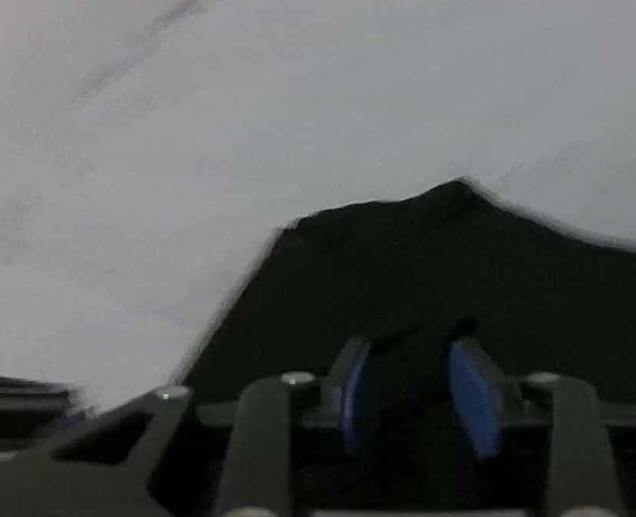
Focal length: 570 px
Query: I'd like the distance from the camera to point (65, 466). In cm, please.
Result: Approximately 6.8 cm.
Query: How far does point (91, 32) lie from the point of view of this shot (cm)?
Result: Roughly 152.0 cm from the viewpoint.
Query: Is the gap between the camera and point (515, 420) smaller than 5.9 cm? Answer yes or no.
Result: No.
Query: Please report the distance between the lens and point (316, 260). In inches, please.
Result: 10.3 in, roughly.
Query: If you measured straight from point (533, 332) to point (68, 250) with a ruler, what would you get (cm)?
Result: ~38.3 cm
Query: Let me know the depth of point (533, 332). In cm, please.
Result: Roughly 18.6 cm.
